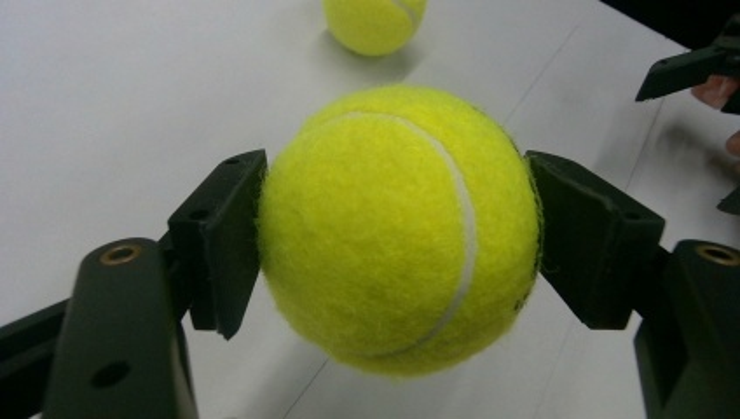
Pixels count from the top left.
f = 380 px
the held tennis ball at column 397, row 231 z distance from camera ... 7.6 cm.
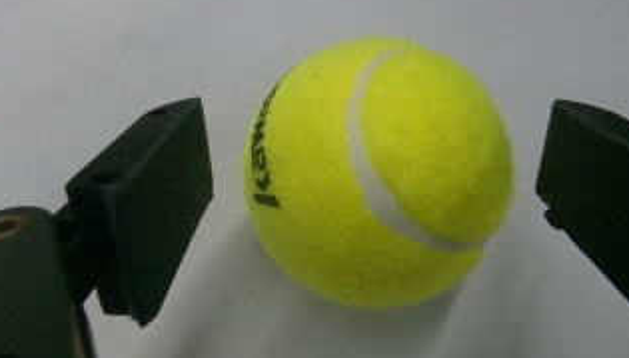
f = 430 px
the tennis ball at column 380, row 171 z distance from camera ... 8.1 cm.
